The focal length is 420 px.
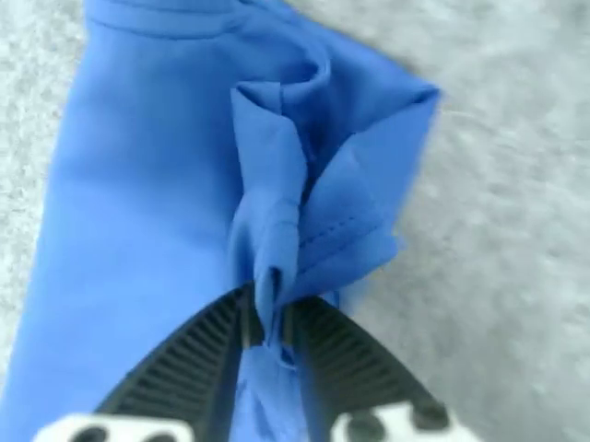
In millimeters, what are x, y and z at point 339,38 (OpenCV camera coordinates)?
(16, -63, 144)

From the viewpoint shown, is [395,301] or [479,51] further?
[395,301]

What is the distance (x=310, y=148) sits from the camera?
14.8 cm

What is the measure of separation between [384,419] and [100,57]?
0.150m

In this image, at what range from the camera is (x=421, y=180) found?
0.159 metres

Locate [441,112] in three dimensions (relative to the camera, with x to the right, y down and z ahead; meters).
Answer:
(0.054, -0.040, 0.153)

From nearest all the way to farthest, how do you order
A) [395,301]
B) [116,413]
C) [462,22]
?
1. [116,413]
2. [462,22]
3. [395,301]

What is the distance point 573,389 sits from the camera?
164 mm

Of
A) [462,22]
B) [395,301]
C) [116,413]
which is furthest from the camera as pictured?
[395,301]

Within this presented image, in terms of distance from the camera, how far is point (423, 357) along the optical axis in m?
0.172

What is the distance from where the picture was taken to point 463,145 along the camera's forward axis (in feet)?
0.505

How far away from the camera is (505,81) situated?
0.484ft

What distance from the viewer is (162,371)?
9.1cm

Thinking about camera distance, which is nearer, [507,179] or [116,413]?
[116,413]

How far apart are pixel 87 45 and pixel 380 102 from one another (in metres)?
0.114

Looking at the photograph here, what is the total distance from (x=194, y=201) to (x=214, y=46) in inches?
2.19

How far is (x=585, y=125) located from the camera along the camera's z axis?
0.146 m

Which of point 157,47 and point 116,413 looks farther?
point 157,47

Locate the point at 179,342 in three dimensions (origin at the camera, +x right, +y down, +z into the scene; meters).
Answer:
(-0.028, 0.029, 0.101)

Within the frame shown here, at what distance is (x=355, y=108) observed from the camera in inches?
5.60

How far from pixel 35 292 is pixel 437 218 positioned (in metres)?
0.168

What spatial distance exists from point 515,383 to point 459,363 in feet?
0.076

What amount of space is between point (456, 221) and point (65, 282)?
6.22 inches
